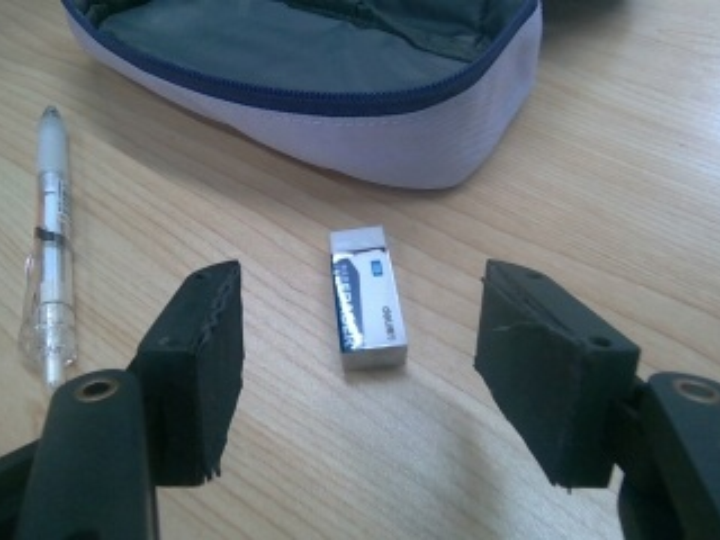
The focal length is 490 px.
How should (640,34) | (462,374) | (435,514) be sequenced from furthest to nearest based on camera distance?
(640,34) > (462,374) > (435,514)

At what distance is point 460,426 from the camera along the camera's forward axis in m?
0.13

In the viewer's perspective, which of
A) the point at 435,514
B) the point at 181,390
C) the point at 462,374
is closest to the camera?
the point at 181,390

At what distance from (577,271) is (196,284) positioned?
0.379ft

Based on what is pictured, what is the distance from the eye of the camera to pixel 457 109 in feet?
0.49

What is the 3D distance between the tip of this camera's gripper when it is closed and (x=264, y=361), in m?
0.04

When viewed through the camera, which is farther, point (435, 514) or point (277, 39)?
point (277, 39)

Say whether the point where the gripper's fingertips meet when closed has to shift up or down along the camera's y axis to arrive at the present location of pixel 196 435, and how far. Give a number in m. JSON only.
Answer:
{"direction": "down", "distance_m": 0.017}

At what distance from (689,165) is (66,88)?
0.902ft

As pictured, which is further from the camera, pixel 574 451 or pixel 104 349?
pixel 104 349

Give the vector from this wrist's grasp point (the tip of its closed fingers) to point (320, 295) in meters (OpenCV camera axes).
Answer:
(-0.012, 0.002, 0.040)

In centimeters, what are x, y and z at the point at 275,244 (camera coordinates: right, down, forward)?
(-2.9, -0.9, 16.6)

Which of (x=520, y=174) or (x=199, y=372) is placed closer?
(x=199, y=372)

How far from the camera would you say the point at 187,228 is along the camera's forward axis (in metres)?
0.17

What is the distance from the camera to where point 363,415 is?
129 millimetres

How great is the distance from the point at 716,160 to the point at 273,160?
0.521 ft

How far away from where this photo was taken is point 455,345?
0.461 feet

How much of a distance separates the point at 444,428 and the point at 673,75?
7.20 inches

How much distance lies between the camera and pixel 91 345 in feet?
0.47

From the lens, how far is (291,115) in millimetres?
149

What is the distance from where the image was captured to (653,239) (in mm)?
160

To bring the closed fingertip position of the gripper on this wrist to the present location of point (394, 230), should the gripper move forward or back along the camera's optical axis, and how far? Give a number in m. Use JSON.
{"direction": "forward", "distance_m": 0.054}

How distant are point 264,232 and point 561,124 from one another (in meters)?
0.12

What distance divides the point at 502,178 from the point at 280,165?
3.28 inches

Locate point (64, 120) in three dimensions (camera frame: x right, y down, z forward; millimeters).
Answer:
(-139, -71, 219)

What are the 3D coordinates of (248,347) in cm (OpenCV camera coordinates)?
(-3.3, 2.3, 14.3)

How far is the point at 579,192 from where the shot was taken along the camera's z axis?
174 mm
